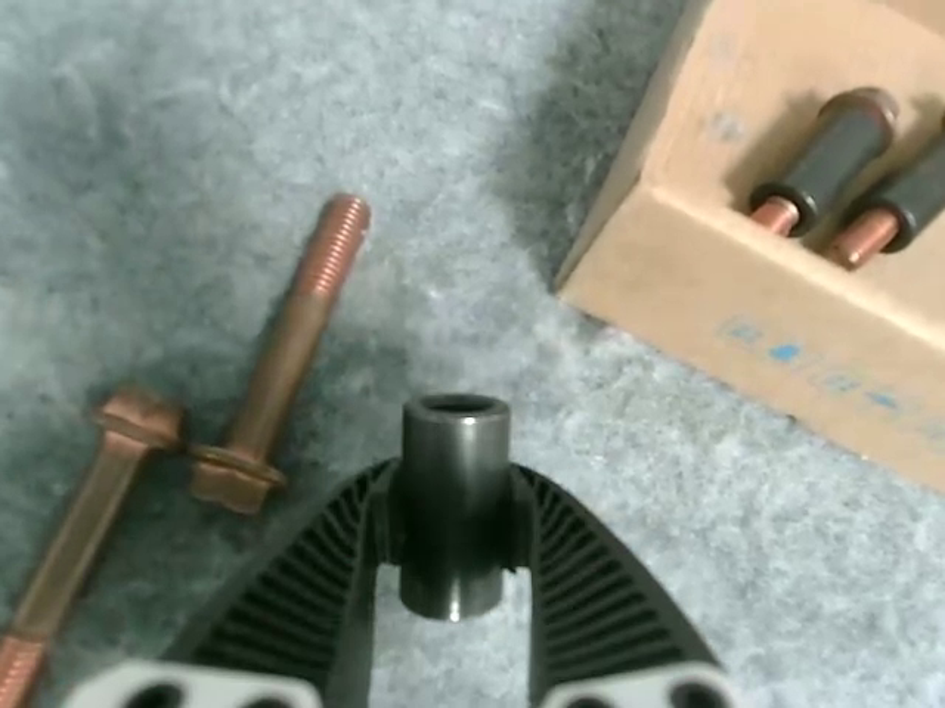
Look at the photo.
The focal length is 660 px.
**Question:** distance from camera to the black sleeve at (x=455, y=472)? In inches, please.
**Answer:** It's 4.3 in away.

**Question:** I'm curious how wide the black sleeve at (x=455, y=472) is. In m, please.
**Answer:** About 0.020 m.

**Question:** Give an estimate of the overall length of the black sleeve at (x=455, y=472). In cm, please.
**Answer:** 3.8 cm.

